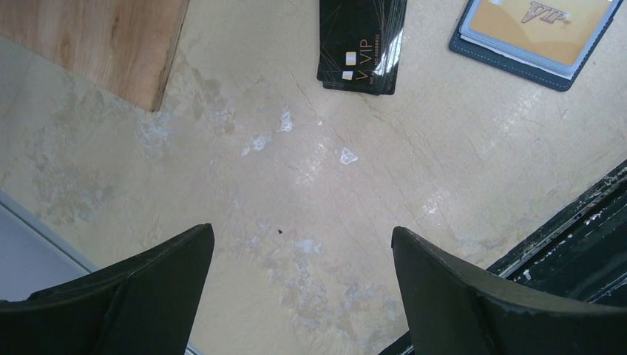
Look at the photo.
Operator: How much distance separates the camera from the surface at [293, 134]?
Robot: 31.6 centimeters
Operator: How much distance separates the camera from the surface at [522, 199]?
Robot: 29.0 centimeters
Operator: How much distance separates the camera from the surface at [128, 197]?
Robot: 37.7 centimeters
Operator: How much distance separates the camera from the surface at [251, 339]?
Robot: 40.1 centimeters
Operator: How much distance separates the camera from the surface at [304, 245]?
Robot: 34.7 centimeters
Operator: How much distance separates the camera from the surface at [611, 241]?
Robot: 28.0 centimeters
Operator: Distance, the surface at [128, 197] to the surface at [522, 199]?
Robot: 42.5 centimeters
